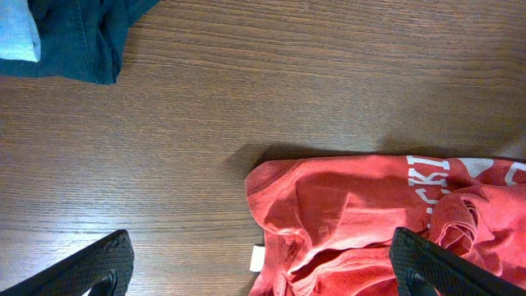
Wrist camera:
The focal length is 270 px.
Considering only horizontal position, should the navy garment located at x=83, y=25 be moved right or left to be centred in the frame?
right
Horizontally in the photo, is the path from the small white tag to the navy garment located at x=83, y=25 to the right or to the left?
left
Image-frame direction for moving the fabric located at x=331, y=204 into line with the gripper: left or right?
left
